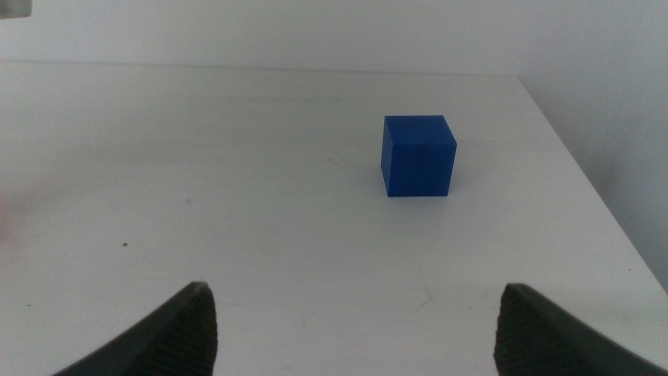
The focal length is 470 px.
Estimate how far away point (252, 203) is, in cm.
38.8
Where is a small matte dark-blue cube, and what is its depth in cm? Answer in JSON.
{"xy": [419, 139], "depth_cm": 37.6}
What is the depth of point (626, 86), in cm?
58.9
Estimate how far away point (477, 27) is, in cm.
58.2
